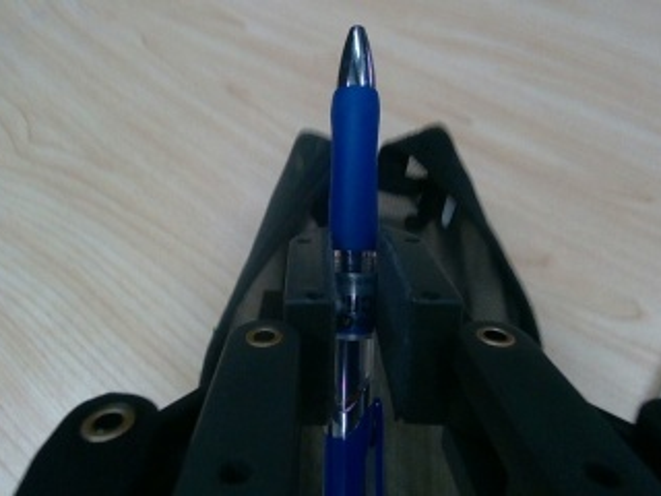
The nearer to the camera, of the point at x=604, y=232 and the pen @ x=354, y=135, is the pen @ x=354, y=135.
In the real scene, the point at x=242, y=218 and the pen @ x=354, y=135 are separated by 0.138 m, point to point.
Given the point at x=412, y=401 and the point at x=573, y=160, the farther one from the lens is the point at x=573, y=160.
When the point at x=242, y=218 and the point at x=308, y=42 are compared by distance to the camera, the closer is the point at x=242, y=218.
The vector from the point at x=604, y=232 to the point at x=569, y=370 has a length of 0.075 m.
For the point at x=102, y=404 versus the point at x=569, y=370, closer to the camera is the point at x=102, y=404.
Going straight from the point at x=102, y=404 to the point at x=308, y=42 covers 0.294 m.
